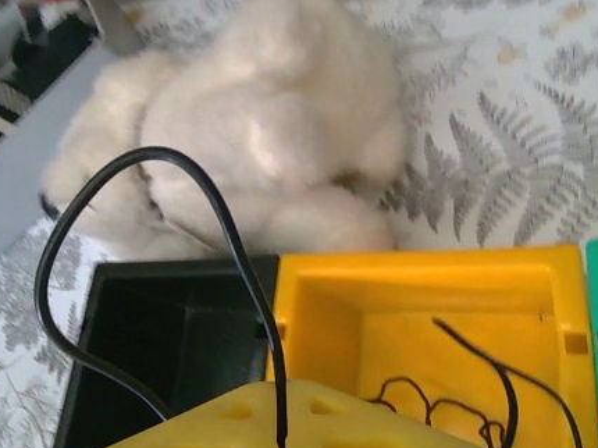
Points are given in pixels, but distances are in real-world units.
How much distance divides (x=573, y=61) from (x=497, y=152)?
0.064m

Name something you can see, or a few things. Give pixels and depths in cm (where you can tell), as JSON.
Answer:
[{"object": "yellow bin", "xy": [422, 298], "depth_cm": 25.2}, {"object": "plush bear", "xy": [257, 131], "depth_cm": 21.7}, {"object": "black bin", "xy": [173, 326], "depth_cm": 34.2}, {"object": "black cable", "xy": [150, 150]}]

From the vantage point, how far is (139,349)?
317 mm

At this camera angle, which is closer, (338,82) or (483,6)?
(338,82)

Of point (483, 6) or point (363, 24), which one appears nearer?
point (363, 24)

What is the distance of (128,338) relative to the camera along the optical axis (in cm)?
30.9

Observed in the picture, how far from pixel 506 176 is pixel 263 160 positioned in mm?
145

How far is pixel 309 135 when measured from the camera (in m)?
0.222

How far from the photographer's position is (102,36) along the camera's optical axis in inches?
14.85

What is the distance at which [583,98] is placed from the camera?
28.7 centimetres

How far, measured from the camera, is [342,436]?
2.87 inches

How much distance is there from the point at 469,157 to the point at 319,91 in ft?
0.323

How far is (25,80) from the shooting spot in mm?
404

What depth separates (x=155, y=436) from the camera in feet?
0.237

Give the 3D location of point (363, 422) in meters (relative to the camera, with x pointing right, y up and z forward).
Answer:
(0.009, -0.027, 0.076)

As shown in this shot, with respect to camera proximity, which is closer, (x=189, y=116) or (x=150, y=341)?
(x=189, y=116)

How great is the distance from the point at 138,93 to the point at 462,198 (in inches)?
7.82

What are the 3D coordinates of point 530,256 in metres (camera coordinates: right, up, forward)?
(0.082, -0.011, 0.197)
